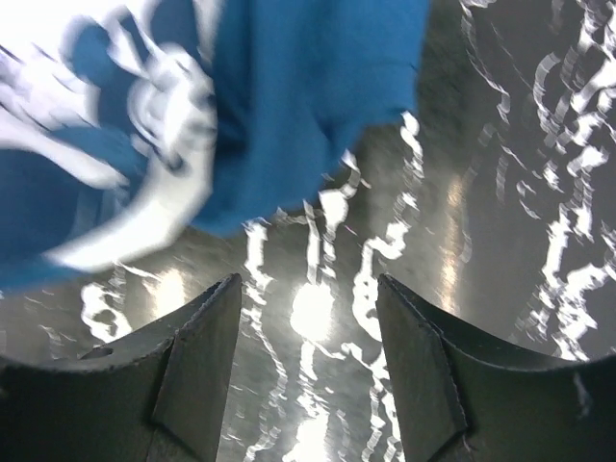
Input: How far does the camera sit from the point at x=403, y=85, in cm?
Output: Around 19.2 centimetres
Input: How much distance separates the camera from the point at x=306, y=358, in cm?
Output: Around 24.9 centimetres
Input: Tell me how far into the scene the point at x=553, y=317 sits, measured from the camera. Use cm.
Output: Around 25.1 centimetres
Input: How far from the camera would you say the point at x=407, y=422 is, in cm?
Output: Around 10.5 centimetres
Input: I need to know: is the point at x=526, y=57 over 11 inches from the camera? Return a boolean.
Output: False
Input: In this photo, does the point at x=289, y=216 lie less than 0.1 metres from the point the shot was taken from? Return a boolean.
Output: False
